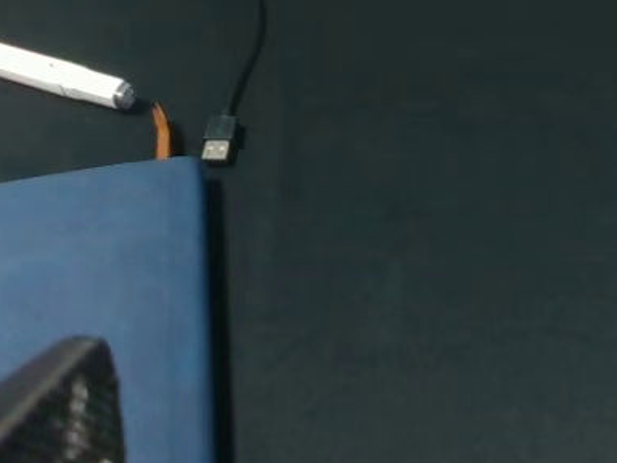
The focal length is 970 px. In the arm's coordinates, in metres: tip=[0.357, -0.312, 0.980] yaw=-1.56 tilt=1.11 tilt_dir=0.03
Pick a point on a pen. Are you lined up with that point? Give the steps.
Pen: at (32, 68)
Going straight down, the gripper lands: below the image
Offset right in the image ≈ -0.229 m
Offset up in the image ≈ 0.308 m
Image right, in the arm's axes = (cos(yaw), sin(yaw)) = (cos(-1.56), sin(-1.56)) = (0.011, -1.000)
Image up, in the arm's axes = (-sin(yaw), cos(yaw)) = (1.000, 0.011)
Move = offset right · image right + offset up · image up = -0.229 · (0.011, -1.000) + 0.308 · (1.000, 0.011) = (0.305, 0.232) m
Target = tip + move = (0.357, -0.312) + (0.305, 0.232) = (0.662, -0.080) m
Length of the move = √(0.305² + 0.232²) = 0.383 m
Lined up (within 0.02 m)? 0.383 ≥ 0.02, so no
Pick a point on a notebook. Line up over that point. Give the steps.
Notebook: at (74, 278)
Going straight down, the gripper lands: below the image
Offset right in the image ≈ -0.166 m
Offset up in the image ≈ 0.167 m
Image right, in the arm's axes = (cos(yaw), sin(yaw)) = (cos(-1.56), sin(-1.56)) = (0.011, -1.000)
Image up, in the arm's axes = (-sin(yaw), cos(yaw)) = (1.000, 0.011)
Move = offset right · image right + offset up · image up = -0.166 · (0.011, -1.000) + 0.167 · (1.000, 0.011) = (0.165, 0.168) m
Target = tip + move = (0.357, -0.312) + (0.165, 0.168) = (0.522, -0.144) m
Length of the move = √(0.165² + 0.168²) = 0.235 m
Lined up already (within 0.02 m)? 0.235 ≥ 0.02, so no
